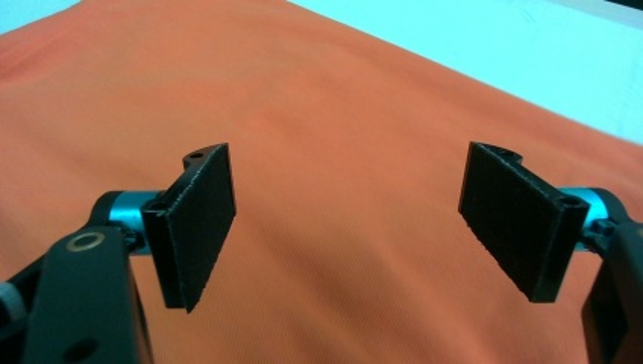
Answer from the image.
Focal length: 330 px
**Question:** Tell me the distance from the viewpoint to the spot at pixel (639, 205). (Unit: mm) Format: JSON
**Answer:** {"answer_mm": 178}

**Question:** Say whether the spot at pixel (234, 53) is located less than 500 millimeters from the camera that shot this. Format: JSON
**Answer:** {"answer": true}

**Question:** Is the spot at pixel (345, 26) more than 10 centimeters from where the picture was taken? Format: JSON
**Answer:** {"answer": true}

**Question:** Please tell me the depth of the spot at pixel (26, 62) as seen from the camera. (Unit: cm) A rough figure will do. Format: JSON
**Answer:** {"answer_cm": 23}

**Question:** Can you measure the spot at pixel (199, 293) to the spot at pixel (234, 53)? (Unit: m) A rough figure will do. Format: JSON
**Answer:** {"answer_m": 0.20}

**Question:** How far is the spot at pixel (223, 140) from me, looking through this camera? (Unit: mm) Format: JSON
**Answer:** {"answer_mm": 199}

